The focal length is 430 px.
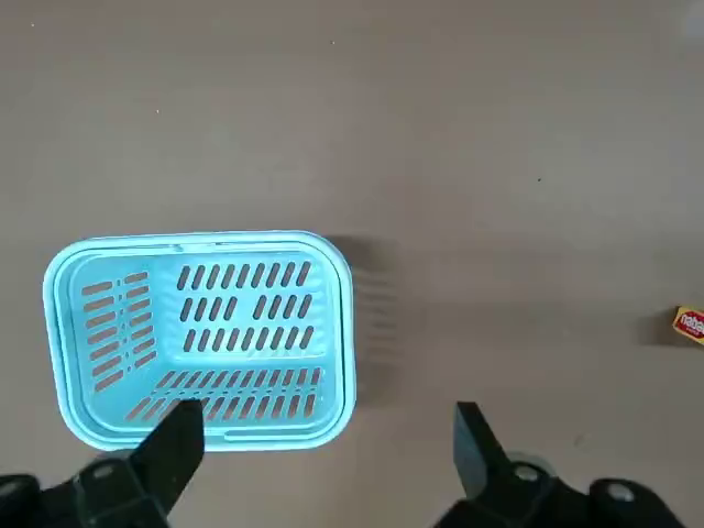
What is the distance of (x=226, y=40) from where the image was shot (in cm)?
57.2

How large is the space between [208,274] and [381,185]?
0.28 metres

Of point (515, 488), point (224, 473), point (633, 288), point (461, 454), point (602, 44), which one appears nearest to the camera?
point (515, 488)

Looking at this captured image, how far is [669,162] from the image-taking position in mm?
580

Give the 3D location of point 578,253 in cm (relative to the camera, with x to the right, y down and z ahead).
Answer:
(31.7, -2.4, 60.1)

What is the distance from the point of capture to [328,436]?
454mm

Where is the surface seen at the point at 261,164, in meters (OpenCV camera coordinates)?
(-0.129, -0.147, 0.594)

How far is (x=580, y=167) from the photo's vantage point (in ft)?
1.92

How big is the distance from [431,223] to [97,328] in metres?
0.44

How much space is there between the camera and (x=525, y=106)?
1.887 feet

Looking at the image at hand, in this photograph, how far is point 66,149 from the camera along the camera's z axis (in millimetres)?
597

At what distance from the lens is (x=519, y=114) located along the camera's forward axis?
577 mm

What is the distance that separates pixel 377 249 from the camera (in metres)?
0.61

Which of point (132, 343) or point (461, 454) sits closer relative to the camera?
point (461, 454)

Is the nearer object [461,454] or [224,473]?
[461,454]

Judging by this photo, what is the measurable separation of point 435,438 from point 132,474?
0.61m

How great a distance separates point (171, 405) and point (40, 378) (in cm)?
28.1

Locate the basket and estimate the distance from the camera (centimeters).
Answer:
(199, 336), 63.0 centimeters
